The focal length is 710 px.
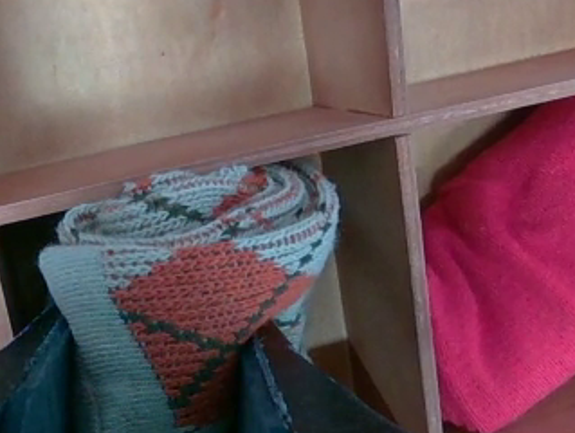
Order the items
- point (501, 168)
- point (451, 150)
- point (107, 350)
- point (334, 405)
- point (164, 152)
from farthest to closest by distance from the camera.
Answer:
point (451, 150) > point (501, 168) > point (164, 152) > point (107, 350) > point (334, 405)

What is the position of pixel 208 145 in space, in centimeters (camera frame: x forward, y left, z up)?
(14.3, 1.6, 1.4)

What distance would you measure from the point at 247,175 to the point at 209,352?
3.2cm

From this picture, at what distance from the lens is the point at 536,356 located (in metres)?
0.157

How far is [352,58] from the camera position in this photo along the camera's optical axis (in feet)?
0.498

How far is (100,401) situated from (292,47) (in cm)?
9.6

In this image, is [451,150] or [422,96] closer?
[422,96]

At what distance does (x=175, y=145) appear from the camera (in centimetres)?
14.8

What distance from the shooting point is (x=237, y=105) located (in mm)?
168

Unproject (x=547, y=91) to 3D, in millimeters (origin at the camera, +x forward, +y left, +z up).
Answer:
(149, -51, 25)

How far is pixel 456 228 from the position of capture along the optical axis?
0.165m

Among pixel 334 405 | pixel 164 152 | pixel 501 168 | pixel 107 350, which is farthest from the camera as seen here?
pixel 501 168

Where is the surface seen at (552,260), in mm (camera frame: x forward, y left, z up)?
(159, -56, -10)

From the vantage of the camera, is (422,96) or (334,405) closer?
(334,405)

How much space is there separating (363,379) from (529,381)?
4.0 centimetres

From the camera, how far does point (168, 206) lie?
119 millimetres

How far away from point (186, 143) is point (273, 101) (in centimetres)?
3.0

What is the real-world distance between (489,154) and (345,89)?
1.55 inches

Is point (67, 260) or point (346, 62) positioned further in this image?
point (346, 62)

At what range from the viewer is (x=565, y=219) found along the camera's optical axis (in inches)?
6.28

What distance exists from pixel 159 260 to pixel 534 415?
0.112 m

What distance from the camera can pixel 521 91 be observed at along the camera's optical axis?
14.8cm

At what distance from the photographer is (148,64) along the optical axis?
0.514ft
